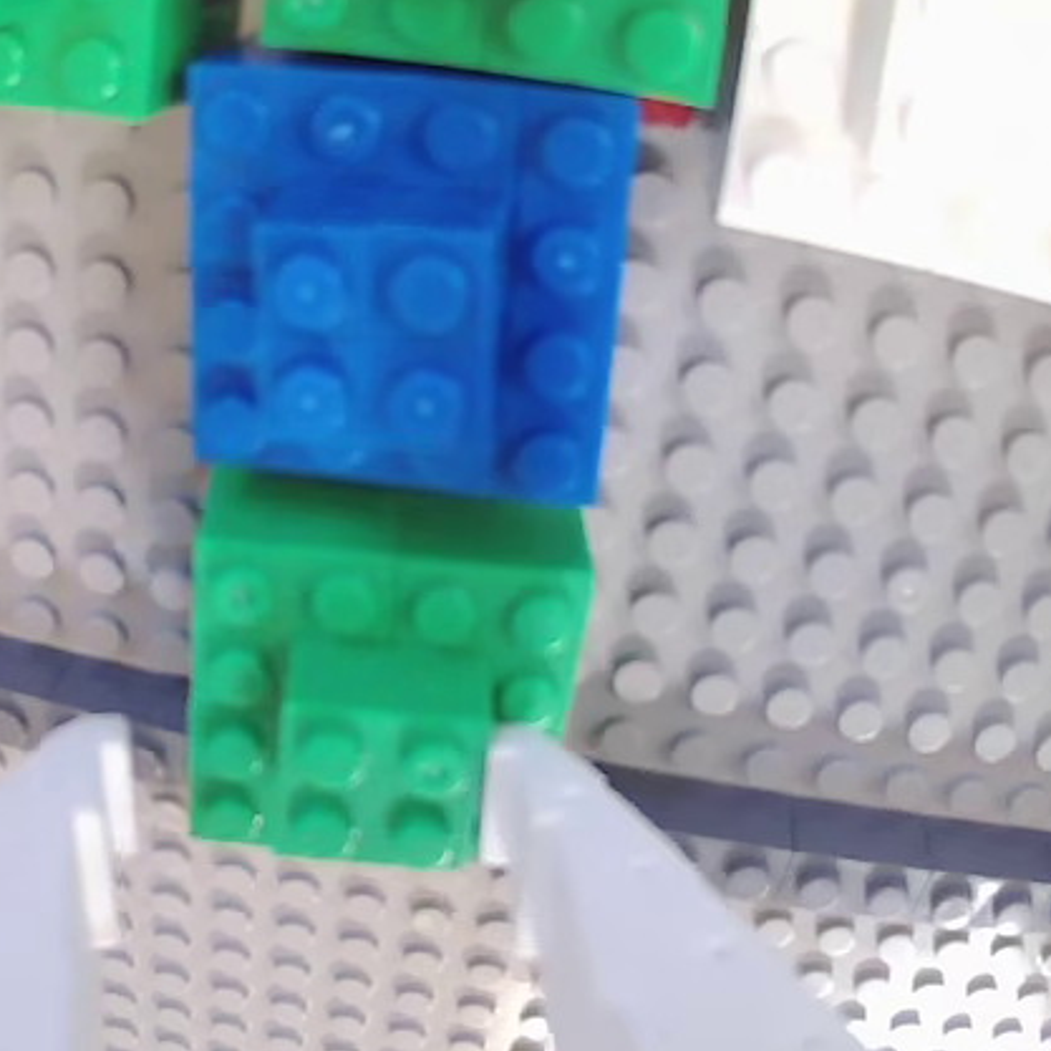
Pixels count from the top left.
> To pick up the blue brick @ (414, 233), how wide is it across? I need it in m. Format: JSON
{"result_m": 0.031}
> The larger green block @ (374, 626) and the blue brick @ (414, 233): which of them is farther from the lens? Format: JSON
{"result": "larger green block"}
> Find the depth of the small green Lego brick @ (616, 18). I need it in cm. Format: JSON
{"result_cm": 8.8}
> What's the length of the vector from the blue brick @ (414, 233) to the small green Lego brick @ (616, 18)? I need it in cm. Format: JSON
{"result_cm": 2.1}
